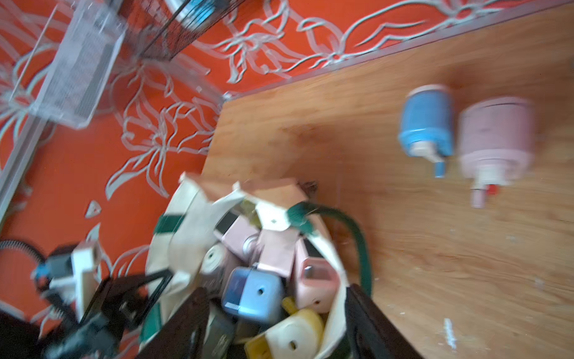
Is the blue sharpener at x=426, y=123 more than 60 cm from where the picture was taken?
1. No
2. Yes

1. No

What's the distance to the pink sharpener at x=494, y=134 from the camera position?
1. 15.7 cm
2. 31.7 cm
3. 22.3 cm
4. 45.2 cm

3. 22.3 cm

Say the depth of the surface at x=231, y=258.
1. 56.0 cm
2. 37.1 cm

2. 37.1 cm

Camera distance of the surface at x=208, y=122?
1. 53.9 cm
2. 83.7 cm

2. 83.7 cm

Estimate the distance between the camera and the surface at x=88, y=102.
1. 50.7 cm
2. 35.3 cm
3. 73.0 cm

1. 50.7 cm

